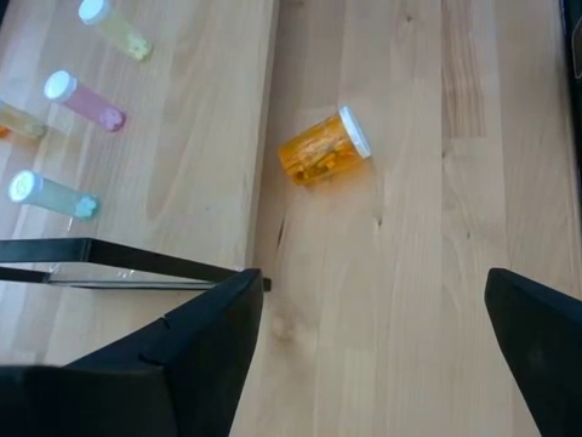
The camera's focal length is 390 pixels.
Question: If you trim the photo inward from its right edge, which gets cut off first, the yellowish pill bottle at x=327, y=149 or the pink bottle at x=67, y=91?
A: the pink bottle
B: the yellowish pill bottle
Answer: B: the yellowish pill bottle

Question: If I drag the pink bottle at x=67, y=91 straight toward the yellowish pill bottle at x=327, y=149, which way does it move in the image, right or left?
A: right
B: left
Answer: A: right

